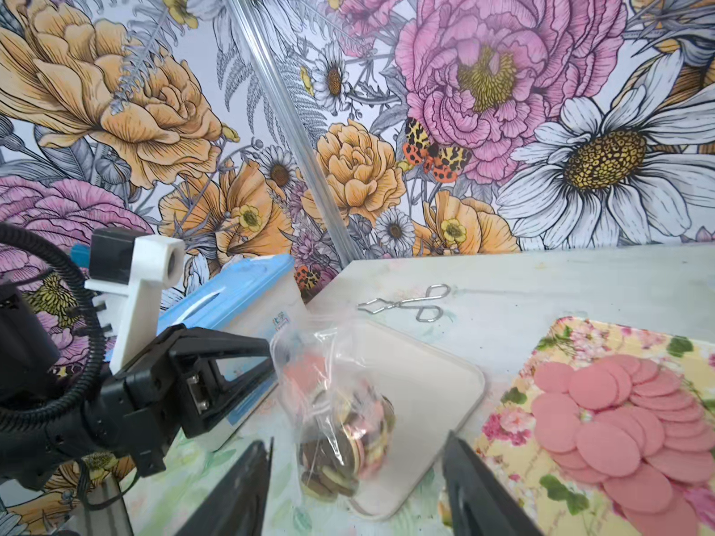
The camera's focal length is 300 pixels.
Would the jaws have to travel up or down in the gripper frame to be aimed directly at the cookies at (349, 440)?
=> Down
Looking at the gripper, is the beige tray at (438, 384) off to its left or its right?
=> Right
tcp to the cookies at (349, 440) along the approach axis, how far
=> 3.2 inches
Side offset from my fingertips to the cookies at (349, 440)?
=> 0.3 inches left
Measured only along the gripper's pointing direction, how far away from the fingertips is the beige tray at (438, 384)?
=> 9.6 inches
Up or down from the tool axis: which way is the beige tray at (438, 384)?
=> Down
